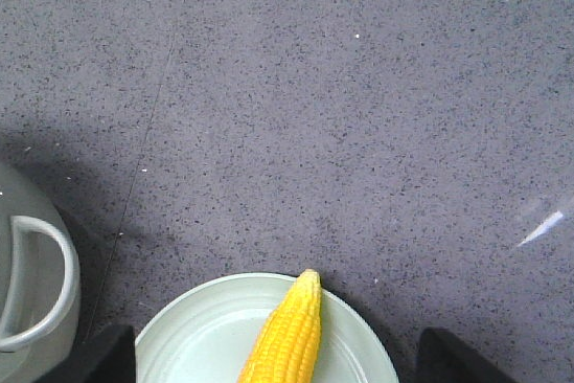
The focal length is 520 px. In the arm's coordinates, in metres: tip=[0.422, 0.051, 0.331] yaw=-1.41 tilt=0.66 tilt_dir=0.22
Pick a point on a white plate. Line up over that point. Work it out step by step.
White plate: pixel (192, 350)
Going straight down, the gripper lands at: (285, 378)
Error right in the picture ≈ -0.068 m
Error up in the picture ≈ 0.019 m
Picture right, in the arm's axes = (cos(yaw), sin(yaw)) = (cos(-1.41), sin(-1.41)) = (0.160, -0.987)
Picture up, in the arm's axes = (-sin(yaw), cos(yaw)) = (0.987, 0.160)
Move = error right × picture right + error up × picture up = -0.068 × (0.160, -0.987) + 0.019 × (0.987, 0.160) = (0.008, 0.070) m
New position = tip + move = (0.422, 0.051) + (0.008, 0.070) = (0.430, 0.121) m
Distance to move = √(0.008² + 0.070²) = 0.070 m
Lined up already (within 0.02 m)? 0.070 ≥ 0.02, so no
